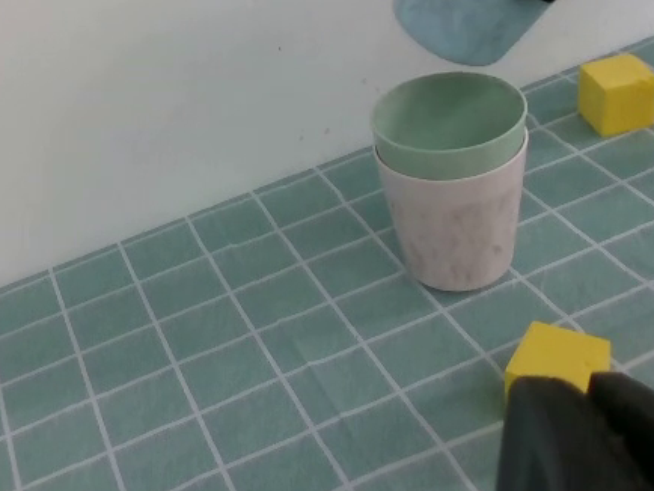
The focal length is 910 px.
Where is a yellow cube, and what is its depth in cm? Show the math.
Position in the image: (618, 86)
Edges: (609, 57), (626, 130)
Apparent size = √((626 − 609)² + (130 − 57)²) = 75 px
Actual size ≈ 5.2 cm
Distance = focal length × actual size / apparent size = 910 × 5.2 / 75 = 63.1 cm
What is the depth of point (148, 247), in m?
0.640
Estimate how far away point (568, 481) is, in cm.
8.7
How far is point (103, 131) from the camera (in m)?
0.606
